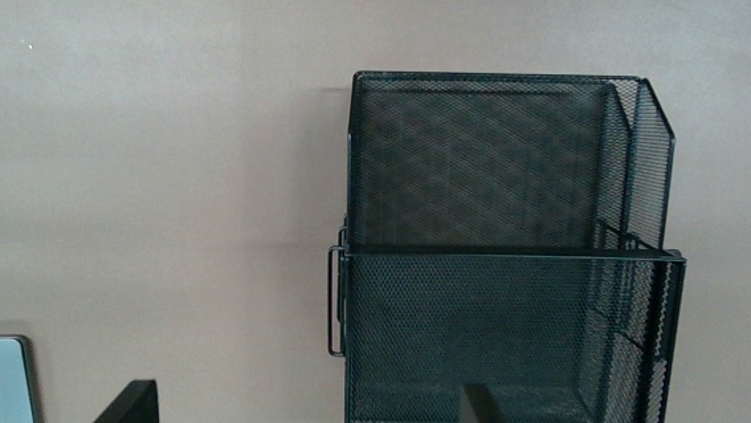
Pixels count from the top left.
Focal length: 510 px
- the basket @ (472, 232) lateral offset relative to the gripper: 140 millimeters to the right.
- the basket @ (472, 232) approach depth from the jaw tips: 357 millimeters.
